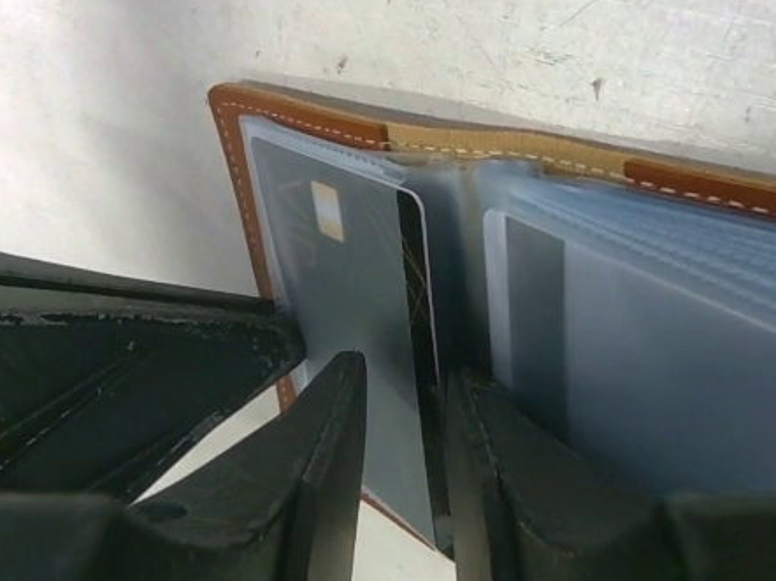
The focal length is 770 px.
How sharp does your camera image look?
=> Somewhat soft and blurry
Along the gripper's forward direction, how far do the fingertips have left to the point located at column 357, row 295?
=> ~0.5 inches
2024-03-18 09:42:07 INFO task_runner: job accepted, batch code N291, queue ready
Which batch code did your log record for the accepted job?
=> The log recorded batch code N291.
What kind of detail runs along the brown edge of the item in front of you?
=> Light-coloured dashed stitching
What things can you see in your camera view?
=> I can see an open brown-edged card holder with clear plastic sleeves, a card with a chip in one sleeve, a scuffed pale surface, and dark gripper parts.
